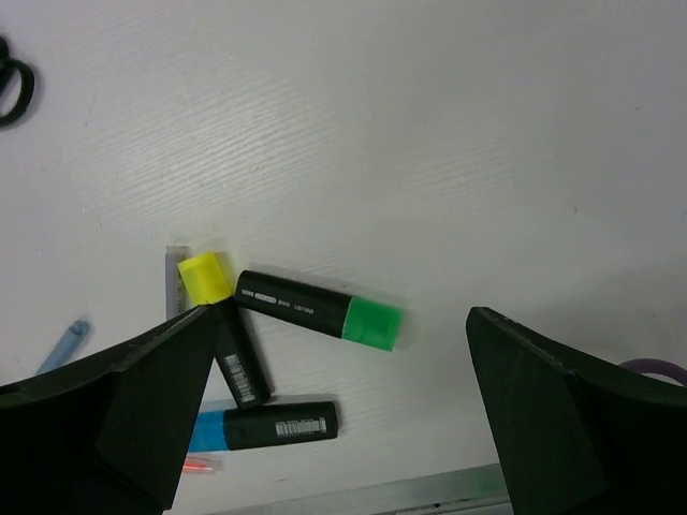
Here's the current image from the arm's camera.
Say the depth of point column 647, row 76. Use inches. 9.0
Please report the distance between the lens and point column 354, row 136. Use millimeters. 256
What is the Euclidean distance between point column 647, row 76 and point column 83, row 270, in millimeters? 371
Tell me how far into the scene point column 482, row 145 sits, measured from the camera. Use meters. 0.244
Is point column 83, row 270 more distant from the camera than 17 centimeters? yes
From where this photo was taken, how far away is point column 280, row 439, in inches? 10.6
